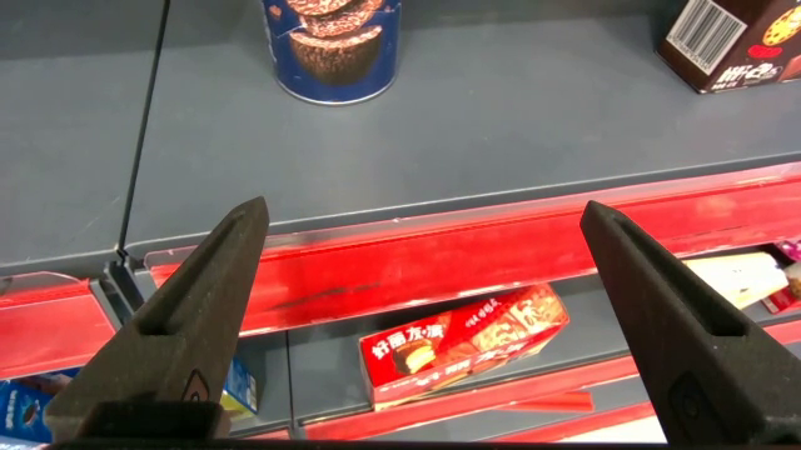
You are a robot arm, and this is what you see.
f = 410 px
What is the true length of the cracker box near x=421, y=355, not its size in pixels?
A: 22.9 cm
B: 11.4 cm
A
